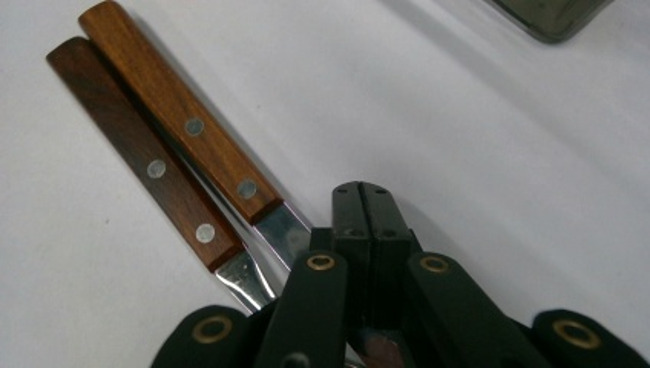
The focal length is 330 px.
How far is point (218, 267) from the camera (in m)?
0.105
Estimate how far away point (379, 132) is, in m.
0.117
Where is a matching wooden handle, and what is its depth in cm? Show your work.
Location: (192, 126)
Edges: (161, 126), (195, 97)
Size in the image = sqrt((195 - 161)^2 + (126 - 97)^2) = 45 px
Physical size: about 1.5 cm
Distance = focal length * physical size / size in the image = 330 * 1.5 / 45 = 11.0 cm
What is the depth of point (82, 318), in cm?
10.2
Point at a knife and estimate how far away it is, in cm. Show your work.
Location: (120, 118)
Edges: (146, 187), (180, 161)
Size in the image = sqrt((180 - 146)^2 + (187 - 161)^2) = 43 px
Physical size: about 1.4 cm
Distance = focal length * physical size / size in the image = 330 * 1.4 / 43 = 10.7 cm
